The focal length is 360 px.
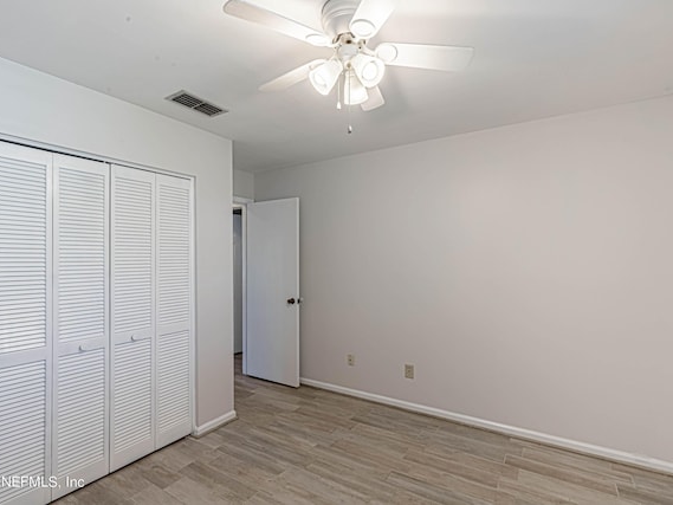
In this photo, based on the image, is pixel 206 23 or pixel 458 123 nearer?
pixel 206 23

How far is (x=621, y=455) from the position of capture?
2481 millimetres

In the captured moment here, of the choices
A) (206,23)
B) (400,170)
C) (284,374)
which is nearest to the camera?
(206,23)

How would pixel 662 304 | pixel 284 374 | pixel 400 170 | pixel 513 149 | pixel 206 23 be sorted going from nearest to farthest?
pixel 206 23
pixel 662 304
pixel 513 149
pixel 400 170
pixel 284 374

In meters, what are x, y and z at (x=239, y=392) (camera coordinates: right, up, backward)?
(-1.02, -1.47, -3.78)

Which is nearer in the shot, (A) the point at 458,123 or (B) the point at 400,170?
(A) the point at 458,123

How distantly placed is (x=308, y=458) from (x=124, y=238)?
6.49 feet

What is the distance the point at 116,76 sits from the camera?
80.0 inches

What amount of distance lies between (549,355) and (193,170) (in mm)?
3070

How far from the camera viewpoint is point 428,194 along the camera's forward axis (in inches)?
128

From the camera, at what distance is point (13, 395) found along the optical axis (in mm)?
1900

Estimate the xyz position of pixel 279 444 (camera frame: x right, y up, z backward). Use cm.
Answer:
(-43, -146, -274)

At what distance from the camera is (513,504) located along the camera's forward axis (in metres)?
2.07

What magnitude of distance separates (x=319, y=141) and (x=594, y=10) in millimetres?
2104

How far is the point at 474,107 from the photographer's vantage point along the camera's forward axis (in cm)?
251

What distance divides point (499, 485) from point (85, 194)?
313cm

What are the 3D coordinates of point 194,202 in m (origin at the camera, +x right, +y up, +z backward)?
(-1.12, 0.39, -2.84)

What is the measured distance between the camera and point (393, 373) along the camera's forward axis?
3437 mm

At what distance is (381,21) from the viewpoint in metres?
1.24

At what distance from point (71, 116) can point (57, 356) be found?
140 cm

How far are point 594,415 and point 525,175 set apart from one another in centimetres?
181

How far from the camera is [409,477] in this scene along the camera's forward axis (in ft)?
7.65

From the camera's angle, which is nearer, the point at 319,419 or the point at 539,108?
the point at 539,108
